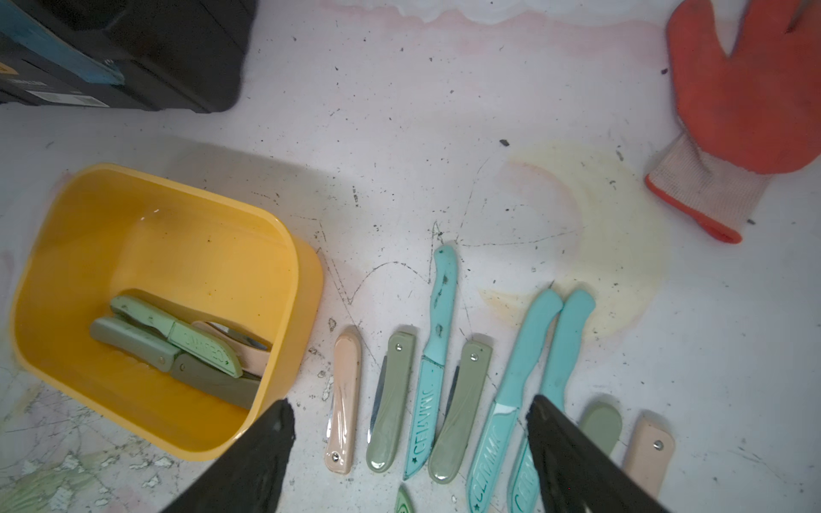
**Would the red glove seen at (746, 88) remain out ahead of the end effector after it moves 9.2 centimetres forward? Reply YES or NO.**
YES

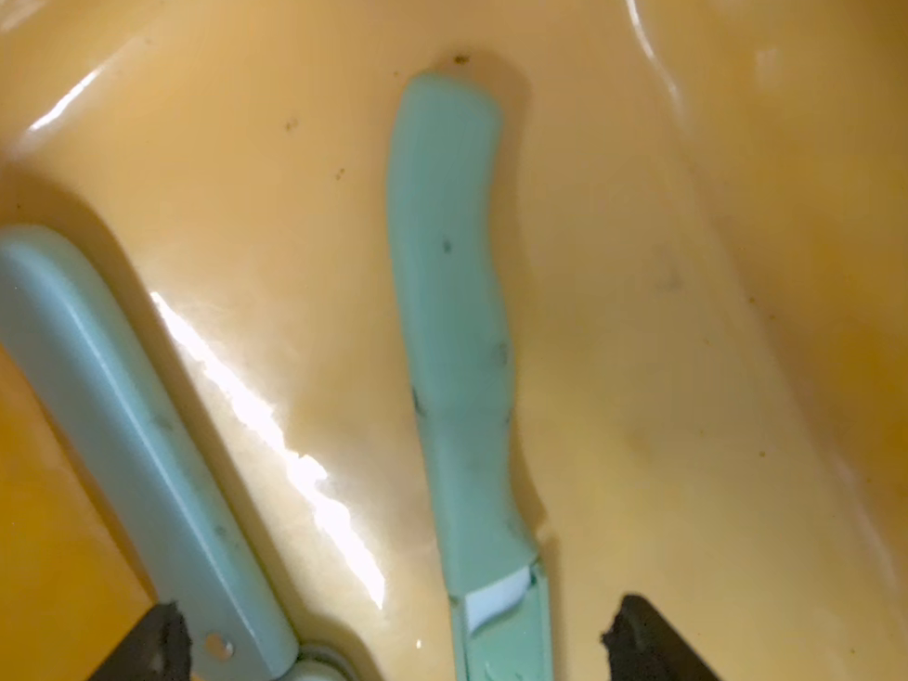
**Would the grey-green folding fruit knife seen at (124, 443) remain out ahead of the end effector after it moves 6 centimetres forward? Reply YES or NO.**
NO

